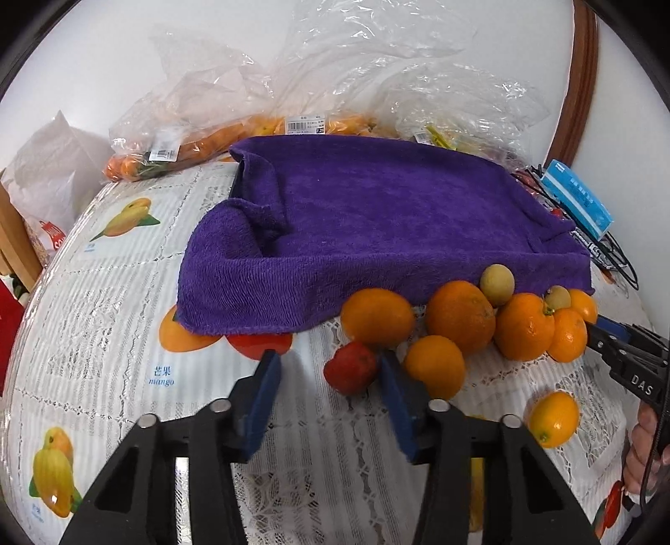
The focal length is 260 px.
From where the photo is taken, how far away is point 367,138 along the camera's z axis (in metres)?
0.256

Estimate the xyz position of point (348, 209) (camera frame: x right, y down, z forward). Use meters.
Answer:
(0.015, -0.068, 0.207)

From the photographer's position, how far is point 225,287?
4.57 inches

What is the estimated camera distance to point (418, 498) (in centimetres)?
8.3

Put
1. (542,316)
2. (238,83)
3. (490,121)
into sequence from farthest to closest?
(490,121), (238,83), (542,316)

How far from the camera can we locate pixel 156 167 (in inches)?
9.11

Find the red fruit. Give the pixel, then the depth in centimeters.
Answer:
[351, 368], 10.5 centimeters

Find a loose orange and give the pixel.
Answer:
(553, 417)

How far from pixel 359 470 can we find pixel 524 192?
33.8cm

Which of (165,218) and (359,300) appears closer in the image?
(359,300)

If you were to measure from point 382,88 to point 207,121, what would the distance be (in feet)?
0.726

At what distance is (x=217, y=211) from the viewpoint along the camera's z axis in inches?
5.37

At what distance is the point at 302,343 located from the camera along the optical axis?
13.3 cm

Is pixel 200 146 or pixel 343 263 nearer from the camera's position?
pixel 343 263

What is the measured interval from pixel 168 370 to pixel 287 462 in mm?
77

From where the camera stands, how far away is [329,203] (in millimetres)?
211

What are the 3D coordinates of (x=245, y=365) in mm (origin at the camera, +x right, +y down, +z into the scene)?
(-43, 37, 121)

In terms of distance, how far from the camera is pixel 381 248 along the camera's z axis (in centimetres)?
17.9

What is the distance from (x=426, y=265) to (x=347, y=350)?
6.0 centimetres

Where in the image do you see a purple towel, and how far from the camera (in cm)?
(377, 218), 20.2 cm
